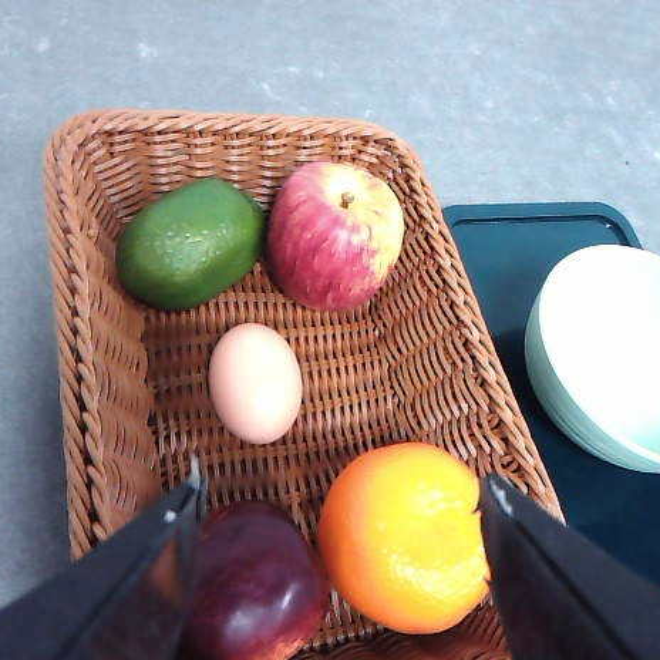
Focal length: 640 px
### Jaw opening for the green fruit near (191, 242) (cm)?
5.3

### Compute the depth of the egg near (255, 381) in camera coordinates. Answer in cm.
29.6

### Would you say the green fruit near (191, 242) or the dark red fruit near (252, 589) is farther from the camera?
green fruit

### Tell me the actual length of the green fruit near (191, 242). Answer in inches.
3.1

